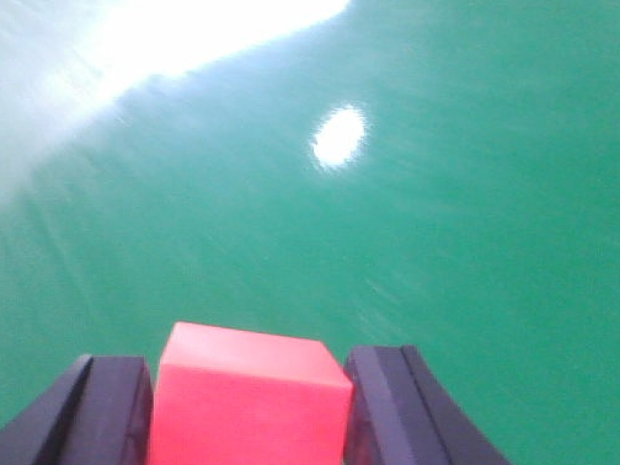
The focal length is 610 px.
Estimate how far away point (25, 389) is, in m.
0.34
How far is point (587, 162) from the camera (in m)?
0.36
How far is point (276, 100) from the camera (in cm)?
37.0
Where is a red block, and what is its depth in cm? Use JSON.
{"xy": [251, 406], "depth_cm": 10.7}
